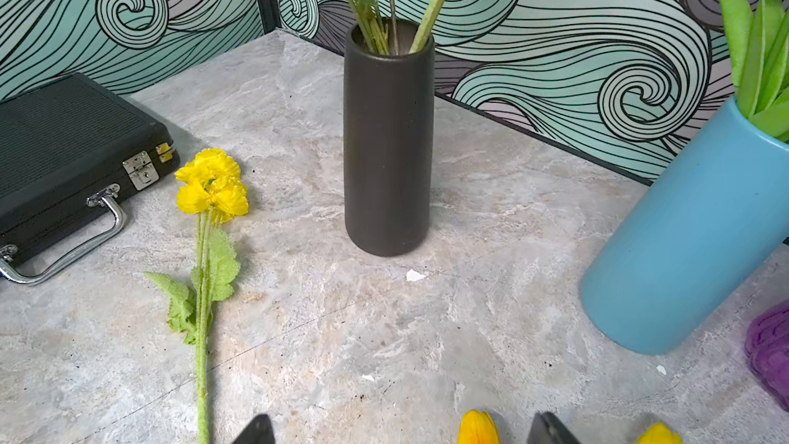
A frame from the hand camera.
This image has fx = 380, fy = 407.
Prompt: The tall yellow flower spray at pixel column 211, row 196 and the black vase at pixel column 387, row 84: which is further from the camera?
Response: The tall yellow flower spray.

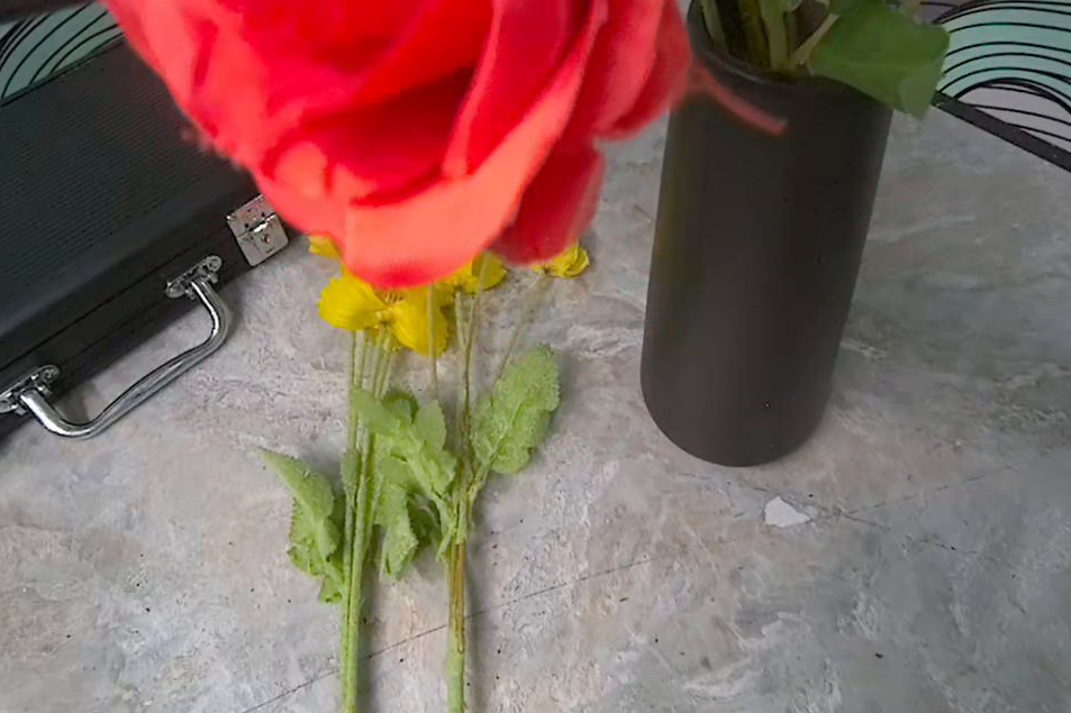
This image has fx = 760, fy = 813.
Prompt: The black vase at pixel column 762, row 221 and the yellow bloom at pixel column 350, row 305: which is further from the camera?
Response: The yellow bloom.

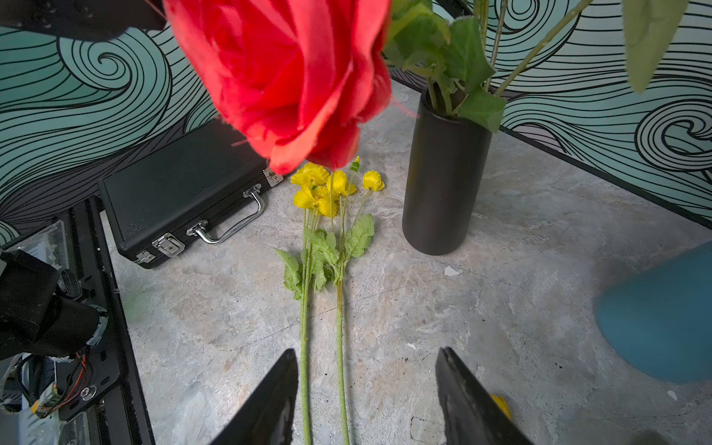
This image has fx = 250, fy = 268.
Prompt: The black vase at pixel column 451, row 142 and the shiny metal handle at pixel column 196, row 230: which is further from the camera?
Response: The shiny metal handle.

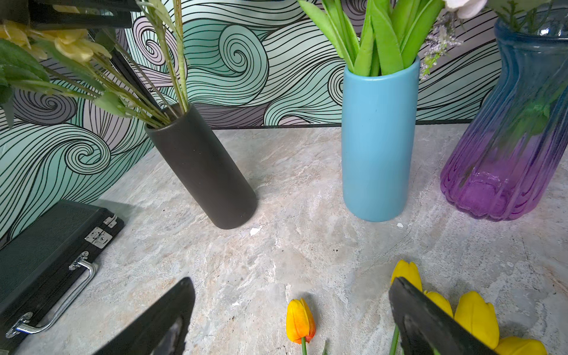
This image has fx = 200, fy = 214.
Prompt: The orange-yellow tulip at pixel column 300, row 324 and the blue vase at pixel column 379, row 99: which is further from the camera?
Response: The orange-yellow tulip.

